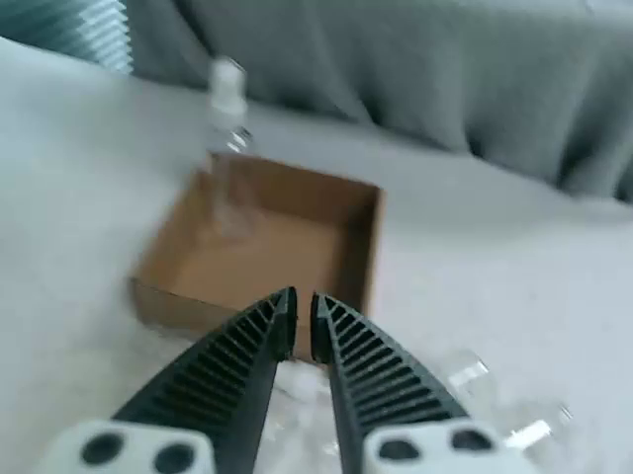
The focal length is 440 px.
Q: How far off is the spot at pixel 589,241 from whoever took this picture? Use centimeters.
A: 47.0
Q: Tell me the distance from the viewpoint to the spot at pixel 405,29. Use centimeters.
A: 40.8
Q: the depth at the spot at pixel 117,248? Use centimeters.
A: 36.9
Q: how far away is the spot at pixel 71,236 from the camera in this shot
Use centimeters.
A: 36.9
Q: Guess how far the spot at pixel 403,118 is from the lens. Use centimeters.
A: 49.7
Q: the spot at pixel 553,35 further from lens than the spot at pixel 152,157
Answer yes or no.
A: No
Q: In three-dimensional space, how far apart are the spot at pixel 405,29 and the spot at pixel 71,236? Use centimeters.
A: 34.1
